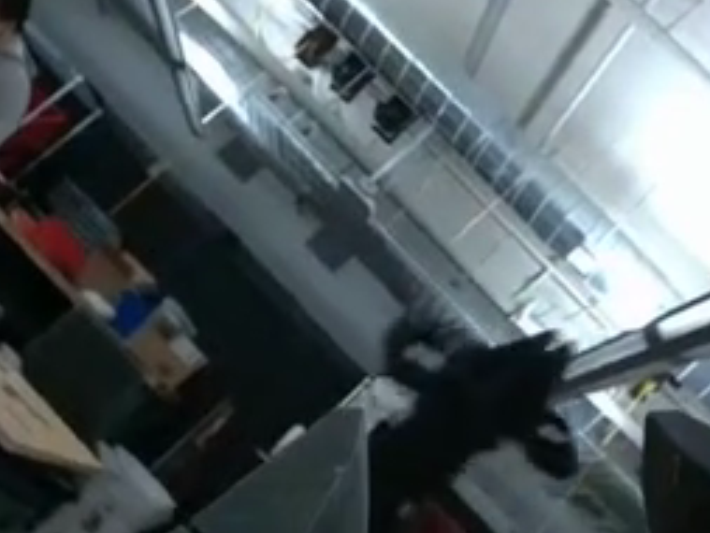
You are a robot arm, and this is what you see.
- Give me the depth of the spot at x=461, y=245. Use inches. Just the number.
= 208.0
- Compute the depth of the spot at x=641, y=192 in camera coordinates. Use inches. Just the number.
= 162.2
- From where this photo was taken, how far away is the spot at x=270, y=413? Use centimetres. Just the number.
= 513.1
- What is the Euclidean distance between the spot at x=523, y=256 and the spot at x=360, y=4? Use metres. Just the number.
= 1.710
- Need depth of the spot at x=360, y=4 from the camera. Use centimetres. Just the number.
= 459.7
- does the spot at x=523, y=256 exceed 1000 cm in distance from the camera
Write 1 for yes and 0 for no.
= 0
